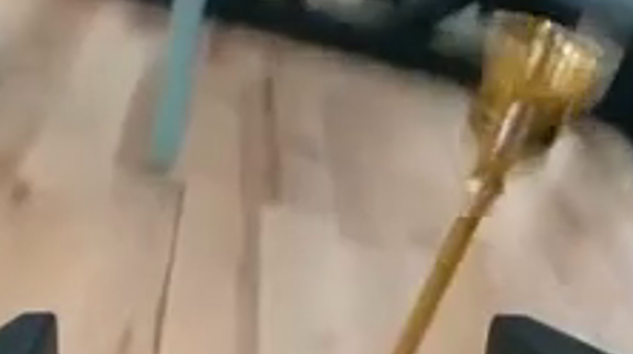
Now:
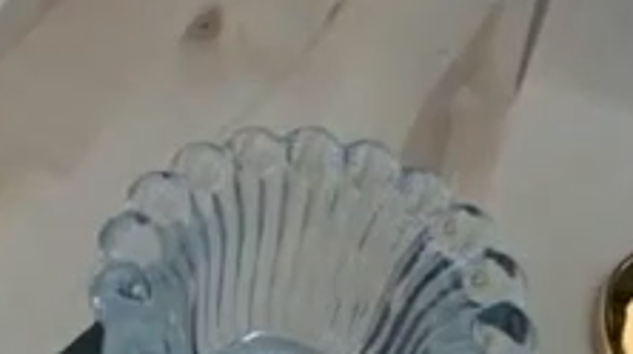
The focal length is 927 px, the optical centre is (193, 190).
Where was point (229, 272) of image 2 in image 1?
out of view
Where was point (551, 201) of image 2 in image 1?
out of view
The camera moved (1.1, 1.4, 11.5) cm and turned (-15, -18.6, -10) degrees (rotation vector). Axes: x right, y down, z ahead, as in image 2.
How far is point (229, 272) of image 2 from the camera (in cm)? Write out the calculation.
Match in image 1: out of view, so can't triangulate
Depth ≈ 10.3 cm
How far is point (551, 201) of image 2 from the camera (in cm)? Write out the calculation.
Match in image 1: out of view, so can't triangulate
Depth ≈ 24.0 cm
